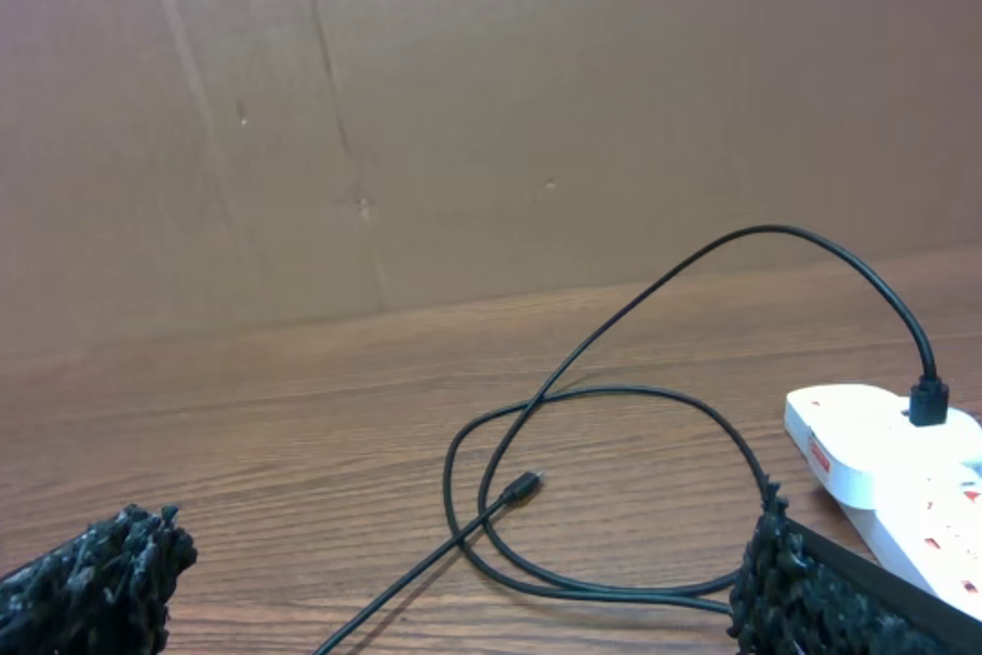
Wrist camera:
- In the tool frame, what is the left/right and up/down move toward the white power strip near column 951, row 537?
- 21.3 cm right, then 12.0 cm down
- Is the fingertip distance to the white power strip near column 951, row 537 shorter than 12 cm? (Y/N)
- N
